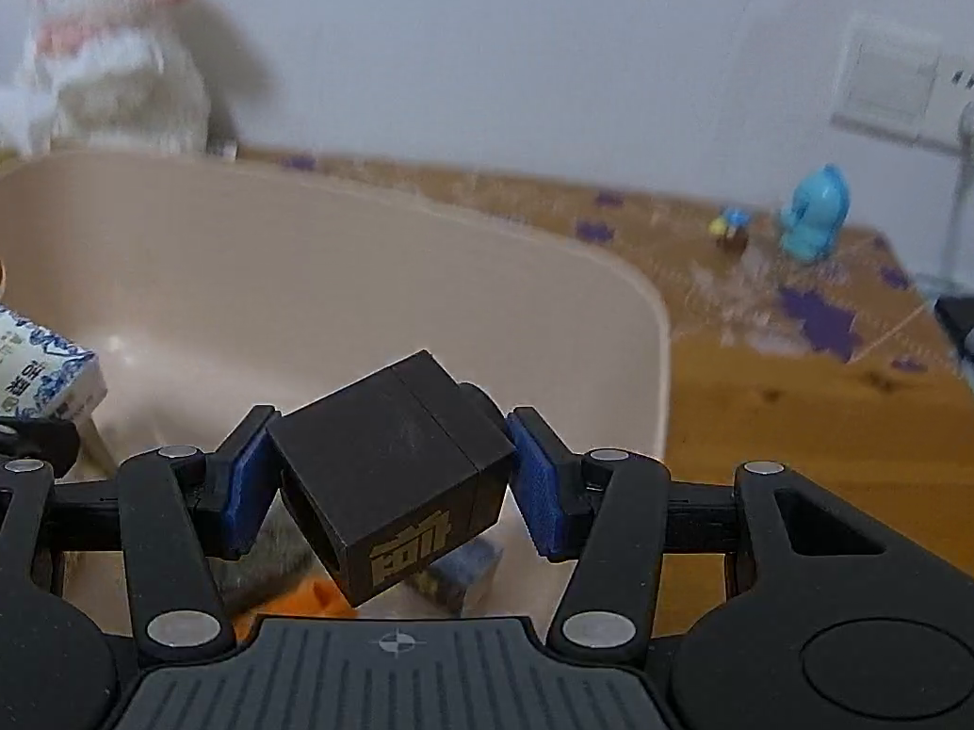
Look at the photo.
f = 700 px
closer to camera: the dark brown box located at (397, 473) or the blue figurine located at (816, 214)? dark brown box
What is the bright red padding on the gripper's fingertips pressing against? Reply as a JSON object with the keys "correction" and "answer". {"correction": "The fingertip padding is blue, not red.", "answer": "It is pressing against a dark box."}
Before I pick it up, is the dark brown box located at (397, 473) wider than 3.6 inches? No.
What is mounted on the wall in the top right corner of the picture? A white switch and socket panel
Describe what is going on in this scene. A black gripper is holding a dark box with gold markings above a pale bin that has several items in it. The bin sits on a worn wooden surface with purple patches, against a plain light wall. A few small objects and a fluffy white item are in the background.
